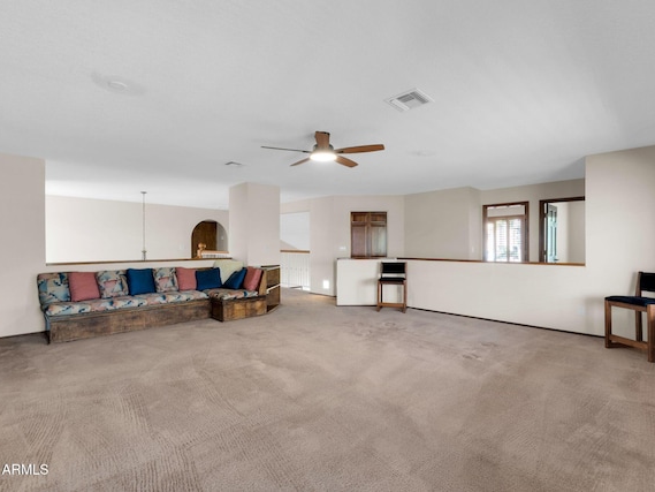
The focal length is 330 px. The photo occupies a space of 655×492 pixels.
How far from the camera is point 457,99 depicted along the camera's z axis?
104 inches

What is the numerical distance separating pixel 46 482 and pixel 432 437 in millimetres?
2112

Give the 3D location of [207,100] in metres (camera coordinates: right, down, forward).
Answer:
(-0.97, -1.18, 2.70)

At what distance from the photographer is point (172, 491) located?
1629mm

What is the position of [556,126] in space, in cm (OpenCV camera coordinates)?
(228, -119, 323)

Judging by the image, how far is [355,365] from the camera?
3.26 metres

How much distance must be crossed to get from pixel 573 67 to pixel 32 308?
6.37 m

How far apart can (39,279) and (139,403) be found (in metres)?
3.18

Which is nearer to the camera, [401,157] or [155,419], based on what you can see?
[155,419]

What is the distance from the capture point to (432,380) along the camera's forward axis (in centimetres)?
289

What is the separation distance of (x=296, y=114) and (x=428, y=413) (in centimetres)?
262

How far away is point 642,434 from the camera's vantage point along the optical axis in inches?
80.9

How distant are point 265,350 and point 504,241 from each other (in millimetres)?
7084

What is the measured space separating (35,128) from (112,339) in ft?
8.22

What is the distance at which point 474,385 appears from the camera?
2786 mm

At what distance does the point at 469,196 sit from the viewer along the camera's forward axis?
6596 mm

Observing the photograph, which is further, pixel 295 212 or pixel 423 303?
pixel 295 212

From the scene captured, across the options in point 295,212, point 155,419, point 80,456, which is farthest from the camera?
point 295,212

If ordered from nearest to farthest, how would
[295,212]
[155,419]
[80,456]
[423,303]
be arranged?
[80,456] < [155,419] < [423,303] < [295,212]

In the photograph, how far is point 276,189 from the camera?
650cm

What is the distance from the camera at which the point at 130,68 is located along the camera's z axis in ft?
7.27

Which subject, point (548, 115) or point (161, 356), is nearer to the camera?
point (548, 115)

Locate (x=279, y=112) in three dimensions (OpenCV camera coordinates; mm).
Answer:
(-419, -1164, 2882)
